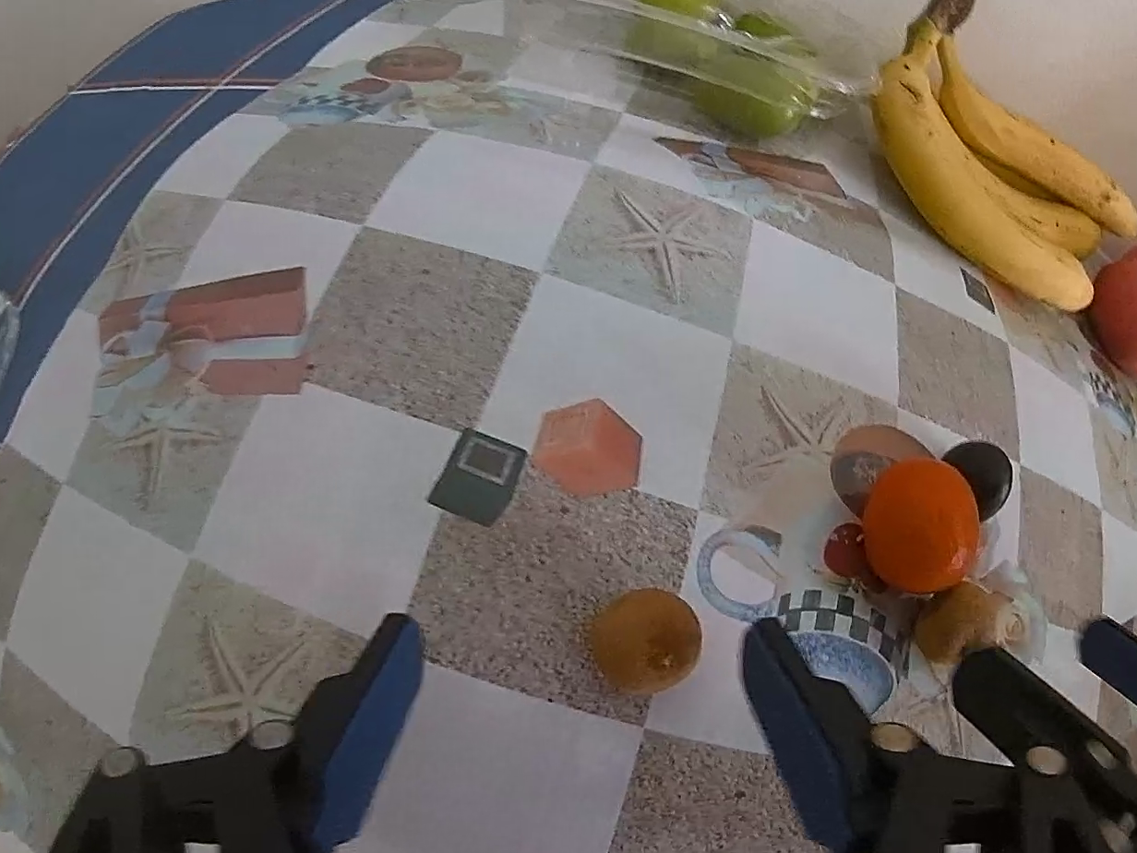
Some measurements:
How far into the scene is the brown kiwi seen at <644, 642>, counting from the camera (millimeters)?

122 millimeters.

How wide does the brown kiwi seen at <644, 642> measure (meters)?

0.03 meters.

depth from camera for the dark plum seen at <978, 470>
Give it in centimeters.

15 centimeters.

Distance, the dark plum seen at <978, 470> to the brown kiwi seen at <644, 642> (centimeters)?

13 centimeters.

